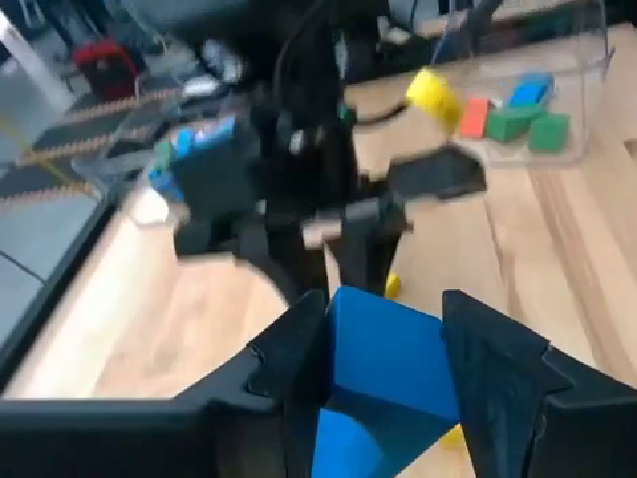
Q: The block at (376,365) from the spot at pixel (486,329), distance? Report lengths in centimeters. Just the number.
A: 2.3
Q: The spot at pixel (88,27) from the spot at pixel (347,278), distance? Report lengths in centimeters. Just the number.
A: 464.9
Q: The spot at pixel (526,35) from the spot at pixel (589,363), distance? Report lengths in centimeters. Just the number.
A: 50.1
